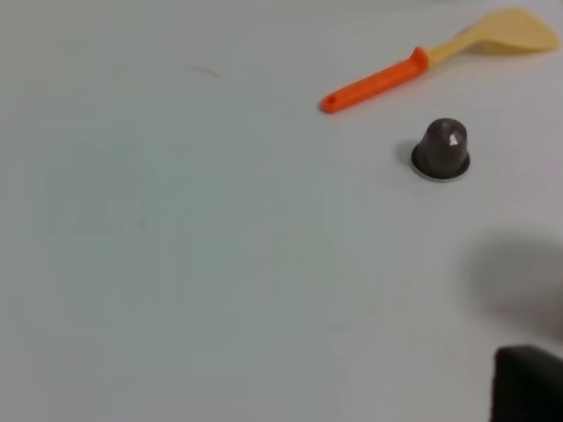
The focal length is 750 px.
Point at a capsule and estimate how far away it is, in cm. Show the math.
Position in the image: (442, 150)
Endpoints: (440, 119), (440, 180)
Size in pixels = 180 - 119 = 61 px
True size ≈ 3.9 cm
Distance = focal length · true size / size in pixels = 750 · 3.9 / 61 = 48.0 cm
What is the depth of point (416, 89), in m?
0.536
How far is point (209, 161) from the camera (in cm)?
51.0
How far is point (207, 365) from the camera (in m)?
0.411
